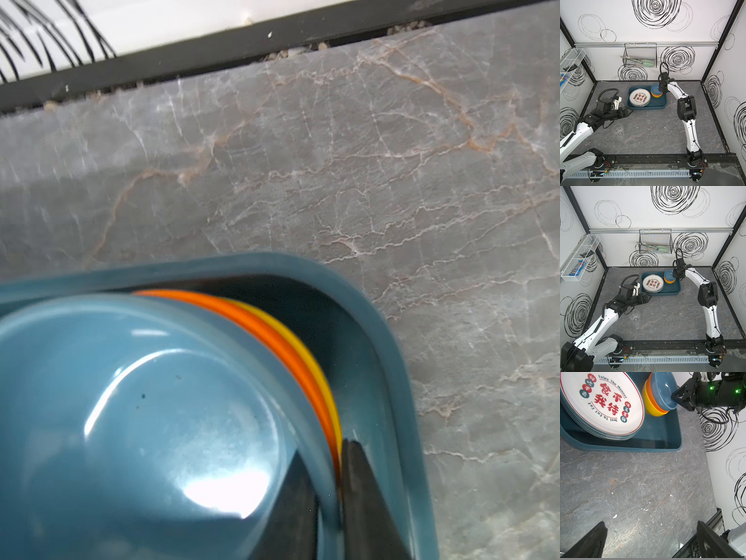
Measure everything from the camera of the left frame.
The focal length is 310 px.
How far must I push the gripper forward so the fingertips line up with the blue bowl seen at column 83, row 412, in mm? 15 millimetres
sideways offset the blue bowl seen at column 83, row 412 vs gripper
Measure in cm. left by 8.2 centimetres
